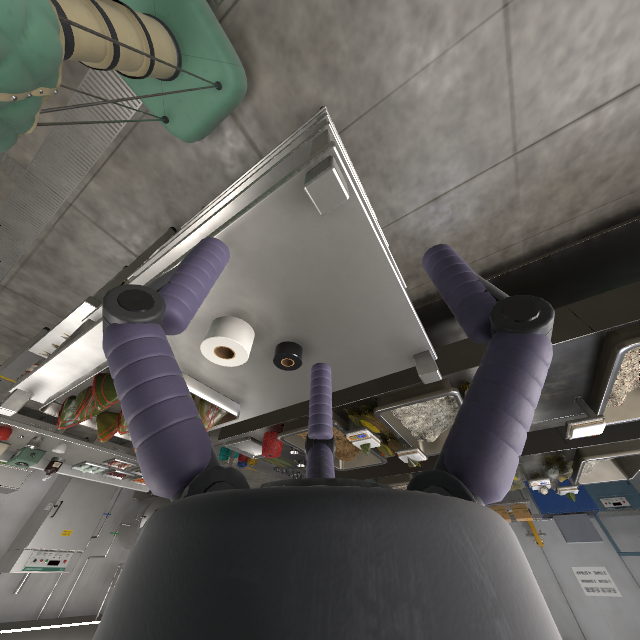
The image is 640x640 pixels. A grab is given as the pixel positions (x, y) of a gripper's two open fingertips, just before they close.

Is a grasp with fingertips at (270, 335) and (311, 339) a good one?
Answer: No

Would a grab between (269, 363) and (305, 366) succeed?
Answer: No

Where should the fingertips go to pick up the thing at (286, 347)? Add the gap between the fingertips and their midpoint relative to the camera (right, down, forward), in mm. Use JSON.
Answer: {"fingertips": [[269, 350], [307, 354]], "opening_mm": 75, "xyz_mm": [-61, 64, 472]}

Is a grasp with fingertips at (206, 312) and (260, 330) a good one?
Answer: No

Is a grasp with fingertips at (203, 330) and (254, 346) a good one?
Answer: Yes

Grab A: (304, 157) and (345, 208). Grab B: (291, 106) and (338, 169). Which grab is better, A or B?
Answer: A

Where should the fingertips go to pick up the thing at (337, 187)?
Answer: [[304, 199], [350, 167]]

